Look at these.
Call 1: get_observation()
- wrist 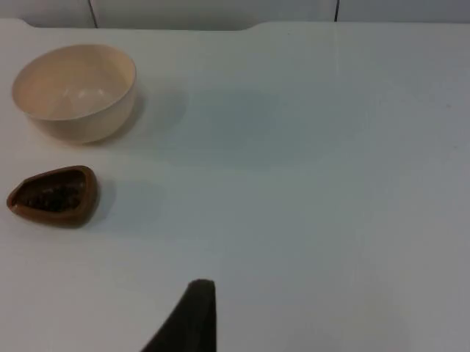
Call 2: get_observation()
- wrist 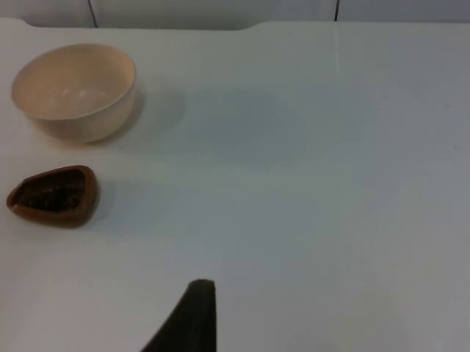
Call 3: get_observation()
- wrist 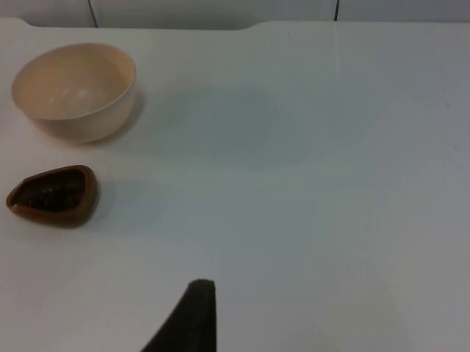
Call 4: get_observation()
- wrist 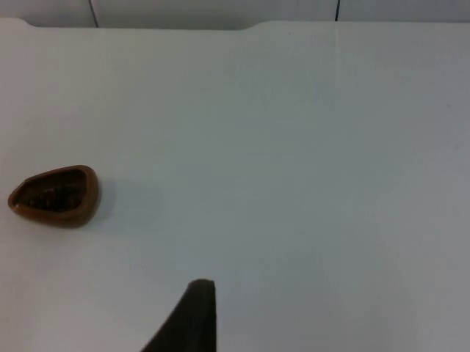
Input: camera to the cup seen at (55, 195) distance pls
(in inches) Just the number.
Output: 19
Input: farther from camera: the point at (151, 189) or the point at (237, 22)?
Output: point at (237, 22)
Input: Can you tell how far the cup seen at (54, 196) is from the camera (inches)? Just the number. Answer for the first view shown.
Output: 19
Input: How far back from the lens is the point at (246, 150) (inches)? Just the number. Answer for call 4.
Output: 21
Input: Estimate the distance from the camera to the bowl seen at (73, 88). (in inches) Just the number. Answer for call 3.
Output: 23
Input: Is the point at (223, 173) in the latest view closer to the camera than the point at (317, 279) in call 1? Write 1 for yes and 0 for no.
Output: 0
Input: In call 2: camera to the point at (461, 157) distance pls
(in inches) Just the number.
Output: 20
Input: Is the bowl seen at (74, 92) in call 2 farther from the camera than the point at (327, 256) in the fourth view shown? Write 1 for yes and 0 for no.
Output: 1
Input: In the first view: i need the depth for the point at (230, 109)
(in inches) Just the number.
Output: 23
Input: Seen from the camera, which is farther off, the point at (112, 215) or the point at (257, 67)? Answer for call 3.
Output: point at (257, 67)
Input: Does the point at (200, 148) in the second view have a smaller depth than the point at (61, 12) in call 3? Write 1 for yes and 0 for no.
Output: 1
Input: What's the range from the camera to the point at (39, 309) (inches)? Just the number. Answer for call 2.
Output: 16
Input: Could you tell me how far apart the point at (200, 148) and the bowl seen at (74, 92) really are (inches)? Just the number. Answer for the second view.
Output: 7
